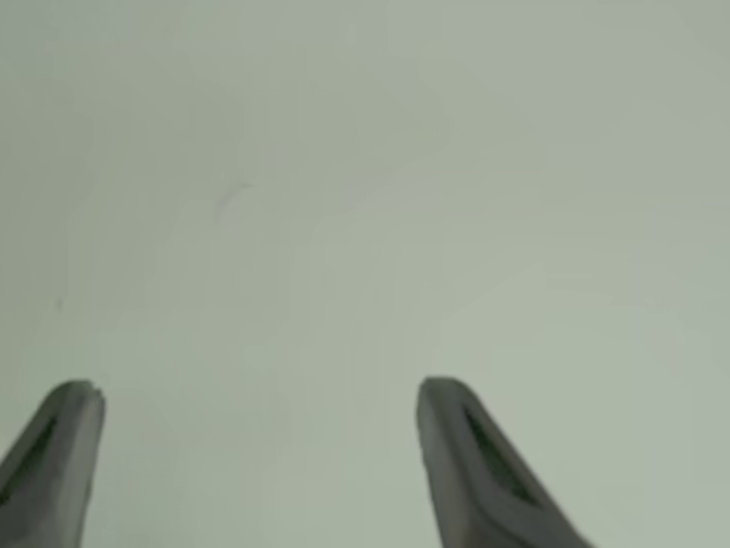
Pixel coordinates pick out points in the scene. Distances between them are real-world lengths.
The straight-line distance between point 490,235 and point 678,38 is 184 millimetres.
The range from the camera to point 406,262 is 643 millimetres.
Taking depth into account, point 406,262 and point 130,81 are 258 millimetres apart.
